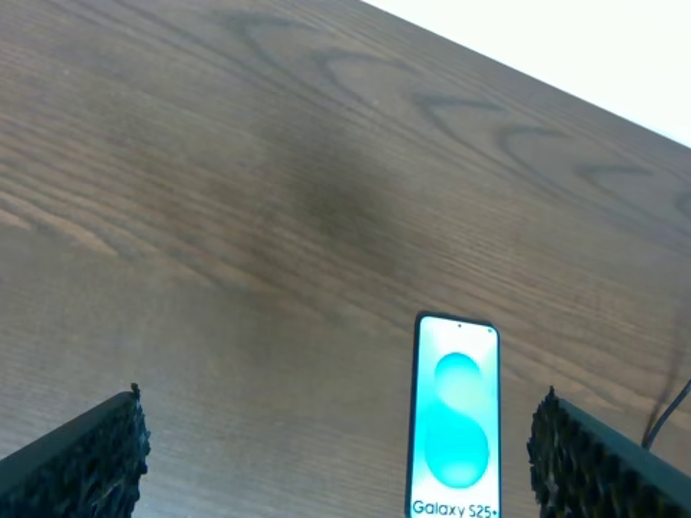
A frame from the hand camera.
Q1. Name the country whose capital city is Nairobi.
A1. Kenya

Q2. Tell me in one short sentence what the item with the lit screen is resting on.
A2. The phone is lying on a brown wood-grain surface.

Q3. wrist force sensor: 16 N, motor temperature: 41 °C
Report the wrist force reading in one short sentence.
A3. The wrist force sensor reads 16 N.

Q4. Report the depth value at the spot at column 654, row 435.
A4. 16.6 inches

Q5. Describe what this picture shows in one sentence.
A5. A phone showing a Galaxy S25+ screen lies on a brown wood-grain surface, with two dark gripper fingers at the lower left and right and a thin dark cable at the right edge.

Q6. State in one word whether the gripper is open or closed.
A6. Open

